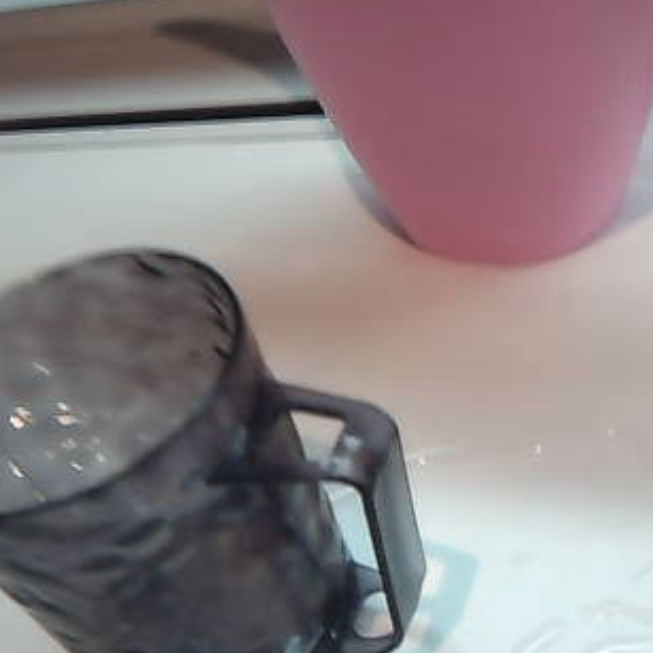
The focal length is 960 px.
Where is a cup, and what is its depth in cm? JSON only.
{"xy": [121, 507], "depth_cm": 17.8}
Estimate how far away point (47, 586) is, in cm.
19.1
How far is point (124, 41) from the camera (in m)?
0.547
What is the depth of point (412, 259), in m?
0.350
